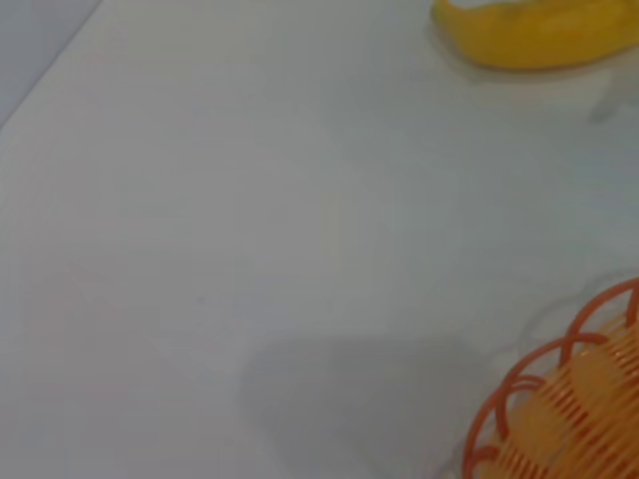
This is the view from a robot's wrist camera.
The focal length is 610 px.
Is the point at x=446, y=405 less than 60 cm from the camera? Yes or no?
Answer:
yes
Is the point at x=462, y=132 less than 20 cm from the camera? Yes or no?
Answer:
no
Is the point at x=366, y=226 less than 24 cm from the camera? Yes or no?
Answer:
no
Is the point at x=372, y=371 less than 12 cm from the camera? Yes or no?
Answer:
no
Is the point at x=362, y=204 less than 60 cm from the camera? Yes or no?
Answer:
yes
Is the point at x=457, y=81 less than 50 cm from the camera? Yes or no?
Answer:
yes
